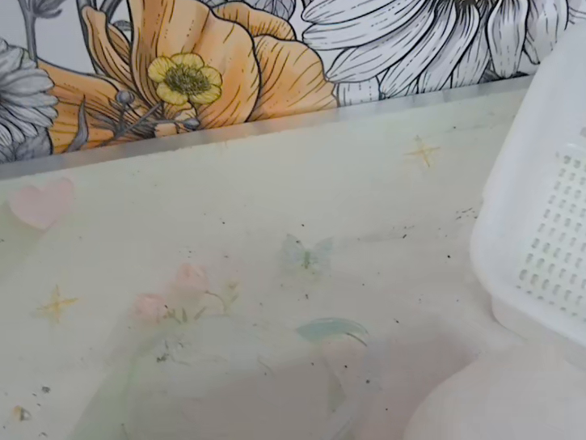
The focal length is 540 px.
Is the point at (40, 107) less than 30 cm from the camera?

No.

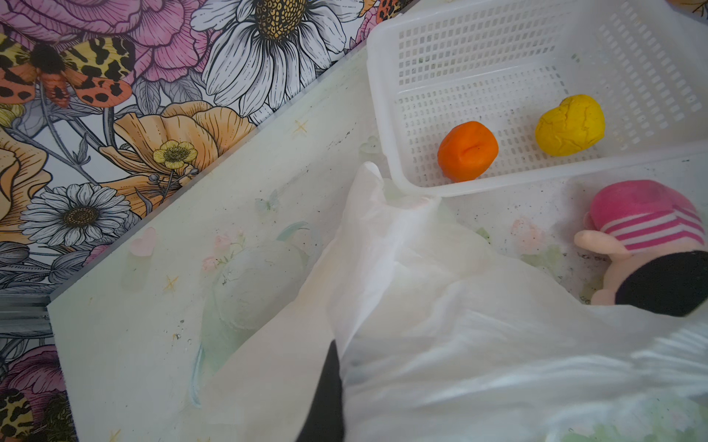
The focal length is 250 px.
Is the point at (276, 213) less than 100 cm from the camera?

Yes.

